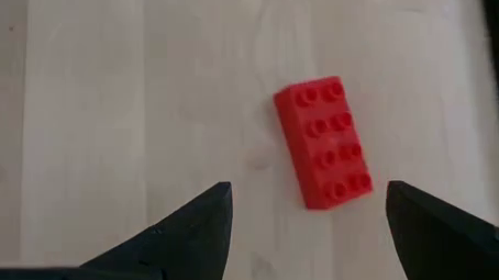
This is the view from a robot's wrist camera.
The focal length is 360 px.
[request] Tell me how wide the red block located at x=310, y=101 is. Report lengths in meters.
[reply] 0.032 m.
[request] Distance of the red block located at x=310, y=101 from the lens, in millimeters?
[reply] 167 mm.
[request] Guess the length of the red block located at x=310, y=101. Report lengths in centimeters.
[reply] 5.8 cm.
